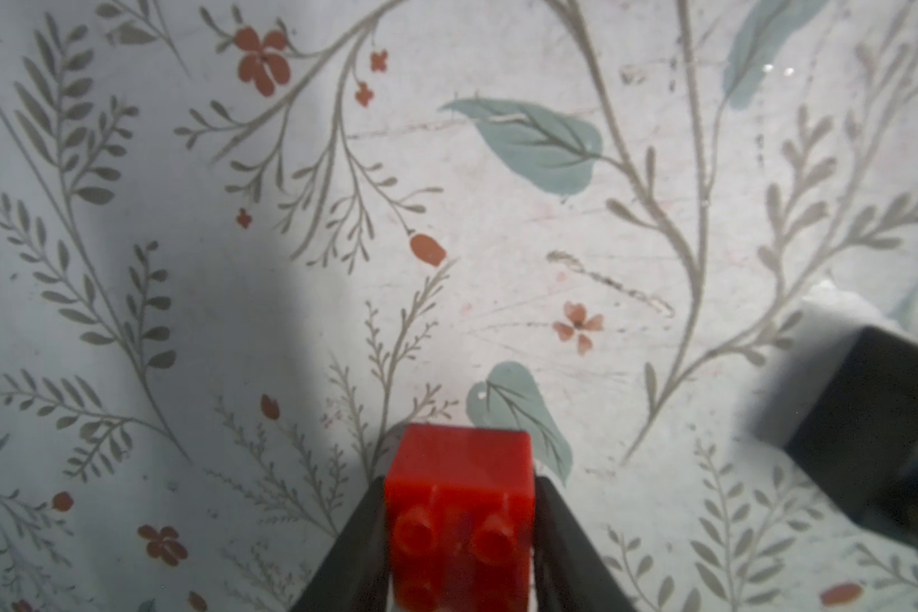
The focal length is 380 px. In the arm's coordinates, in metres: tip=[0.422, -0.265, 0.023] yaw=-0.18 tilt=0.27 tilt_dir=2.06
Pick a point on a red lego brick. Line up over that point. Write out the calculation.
Red lego brick: pixel (460, 506)
Going straight down, the gripper lands at: (457, 494)
Error right in the image ≈ 0.003 m
Error up in the image ≈ 0.009 m, ignoring height (the point only appears below the landing spot because of the viewpoint)
Image right, in the arm's axes = (cos(yaw), sin(yaw)) = (cos(-0.18), sin(-0.18)) = (0.984, -0.179)
Image up, in the arm's axes = (-sin(yaw), cos(yaw)) = (0.179, 0.984)
Move = error right × image right + error up × image up = 0.003 × (0.984, -0.179) + 0.009 × (0.179, 0.984) = (0.005, 0.008) m
Goal = tip + move = (0.422, -0.265) + (0.005, 0.008) = (0.427, -0.257) m
Distance to move = √(0.005² + 0.008²) = 0.009 m
Already lined up (within 0.02 m)? 0.009 < 0.02, so yes
